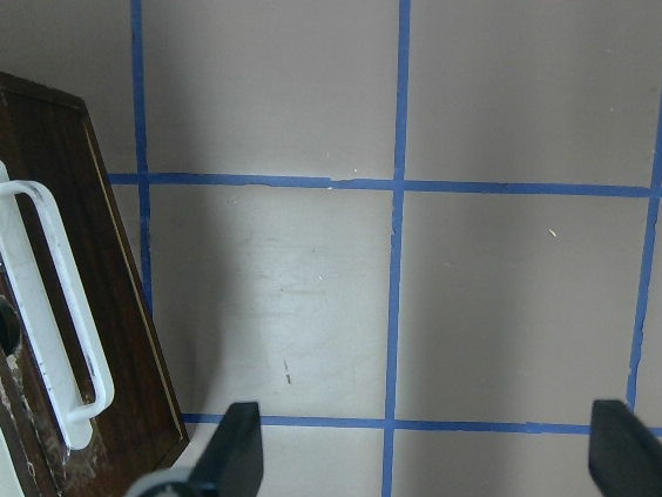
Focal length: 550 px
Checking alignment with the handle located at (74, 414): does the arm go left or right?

left

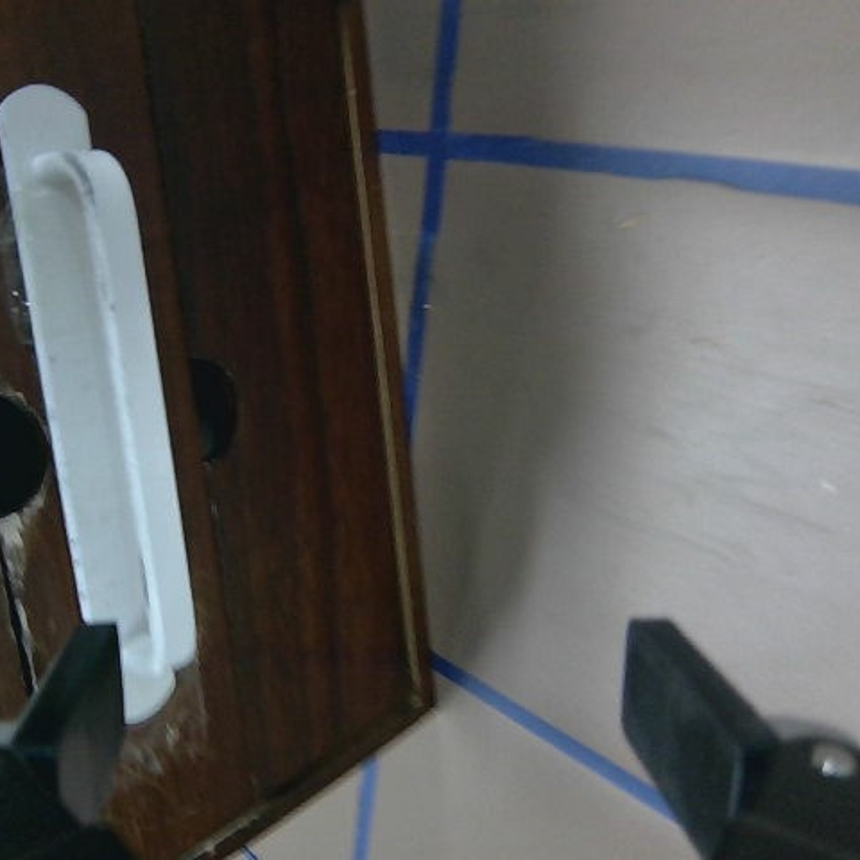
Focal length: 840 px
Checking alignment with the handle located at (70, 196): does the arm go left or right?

left

